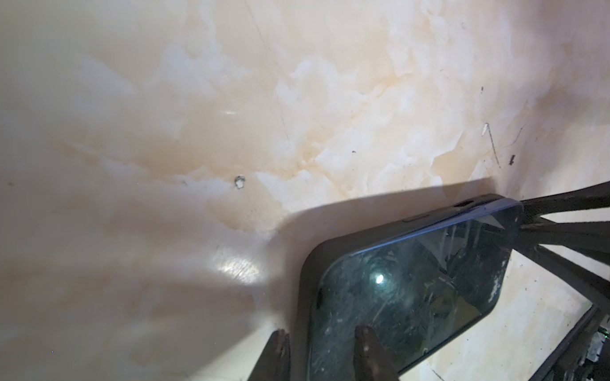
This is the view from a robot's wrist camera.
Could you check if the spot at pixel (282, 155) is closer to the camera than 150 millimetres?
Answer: Yep.
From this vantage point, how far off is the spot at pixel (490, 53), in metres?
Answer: 0.15 metres.
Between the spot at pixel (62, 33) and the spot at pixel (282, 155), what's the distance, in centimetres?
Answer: 6 centimetres.
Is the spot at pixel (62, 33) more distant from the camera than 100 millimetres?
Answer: Nope.
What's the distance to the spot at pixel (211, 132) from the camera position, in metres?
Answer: 0.09 metres.
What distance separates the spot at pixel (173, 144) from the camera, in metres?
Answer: 0.08 metres.
